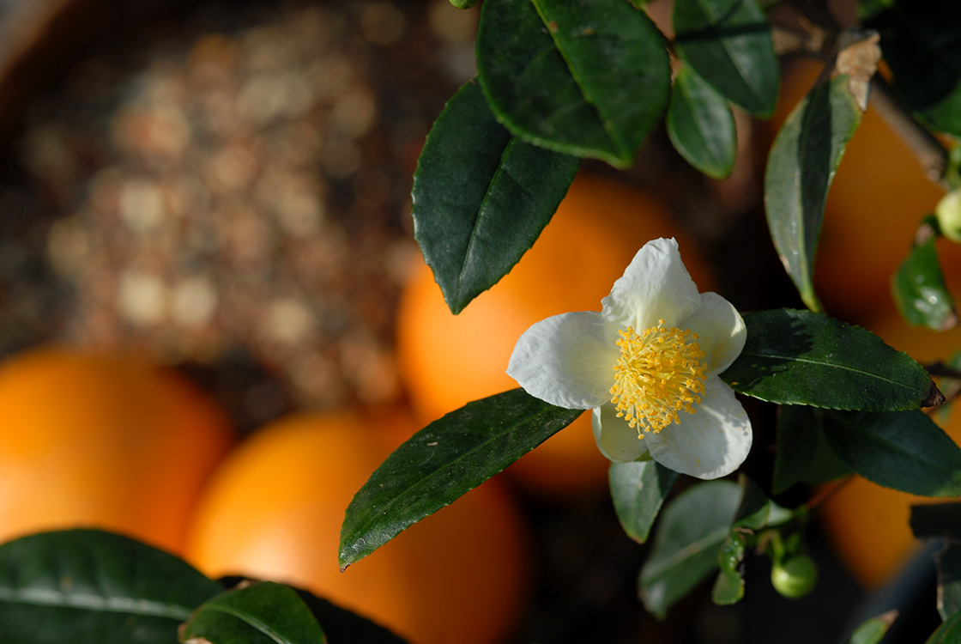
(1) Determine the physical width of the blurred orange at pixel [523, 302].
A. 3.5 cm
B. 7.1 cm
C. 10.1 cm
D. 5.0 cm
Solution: B.
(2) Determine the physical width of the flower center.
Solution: 1.6 cm
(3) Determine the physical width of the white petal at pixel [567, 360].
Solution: 1.5 cm
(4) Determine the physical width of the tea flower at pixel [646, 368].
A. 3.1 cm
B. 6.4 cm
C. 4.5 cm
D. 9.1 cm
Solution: A.
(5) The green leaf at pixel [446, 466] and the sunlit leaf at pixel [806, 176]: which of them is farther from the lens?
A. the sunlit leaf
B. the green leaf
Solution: A.
